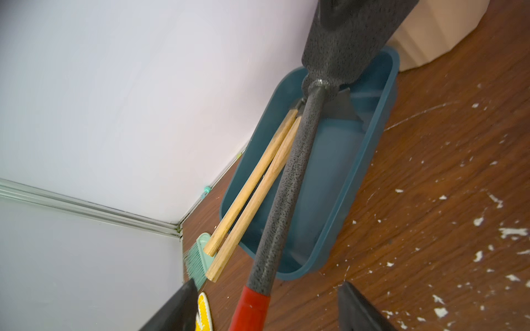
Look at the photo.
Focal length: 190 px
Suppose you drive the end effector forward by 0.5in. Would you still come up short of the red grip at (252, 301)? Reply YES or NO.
YES
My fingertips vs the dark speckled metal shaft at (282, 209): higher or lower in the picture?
Lower
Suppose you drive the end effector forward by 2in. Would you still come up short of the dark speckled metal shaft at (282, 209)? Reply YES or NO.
YES
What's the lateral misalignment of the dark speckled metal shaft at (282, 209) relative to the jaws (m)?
Right 0.016m
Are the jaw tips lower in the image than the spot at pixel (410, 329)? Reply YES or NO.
NO
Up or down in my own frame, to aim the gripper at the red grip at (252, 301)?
Down
